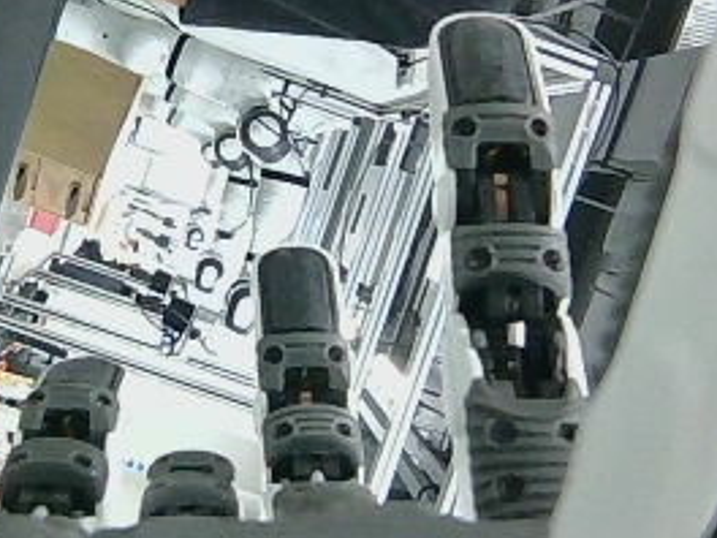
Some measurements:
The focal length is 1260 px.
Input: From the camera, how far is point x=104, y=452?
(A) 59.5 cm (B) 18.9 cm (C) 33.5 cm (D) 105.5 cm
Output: B
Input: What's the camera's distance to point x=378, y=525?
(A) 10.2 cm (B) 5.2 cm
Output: A
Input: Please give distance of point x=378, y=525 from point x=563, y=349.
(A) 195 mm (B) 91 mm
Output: B
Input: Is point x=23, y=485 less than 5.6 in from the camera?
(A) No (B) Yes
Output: A
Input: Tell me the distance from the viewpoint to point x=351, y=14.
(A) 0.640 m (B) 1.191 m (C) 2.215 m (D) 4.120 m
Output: B
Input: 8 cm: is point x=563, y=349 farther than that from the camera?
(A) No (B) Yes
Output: B
